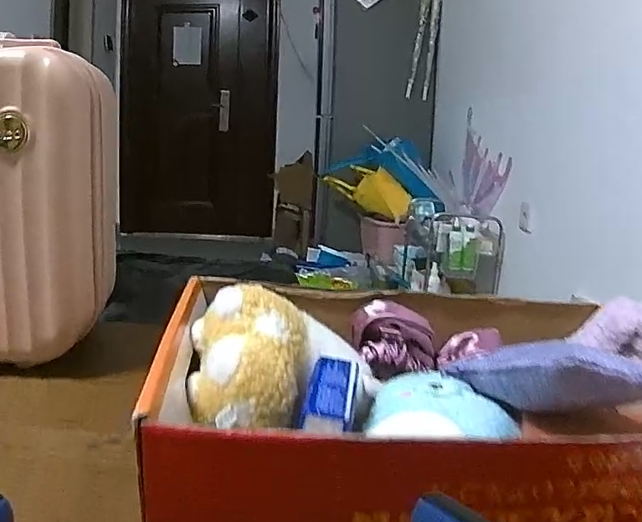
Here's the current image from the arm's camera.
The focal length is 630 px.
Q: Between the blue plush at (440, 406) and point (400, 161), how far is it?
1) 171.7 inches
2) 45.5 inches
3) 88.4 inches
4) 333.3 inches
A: 3)
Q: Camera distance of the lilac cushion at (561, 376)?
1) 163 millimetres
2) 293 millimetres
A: 2)
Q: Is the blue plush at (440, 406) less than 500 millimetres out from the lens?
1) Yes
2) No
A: 1)
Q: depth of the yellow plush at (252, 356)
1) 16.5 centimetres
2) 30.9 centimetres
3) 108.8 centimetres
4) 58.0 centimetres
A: 2)
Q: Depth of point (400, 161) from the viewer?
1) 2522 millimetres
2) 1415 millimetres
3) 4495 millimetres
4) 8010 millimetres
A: 1)
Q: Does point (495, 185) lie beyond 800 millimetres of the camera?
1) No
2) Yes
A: 2)
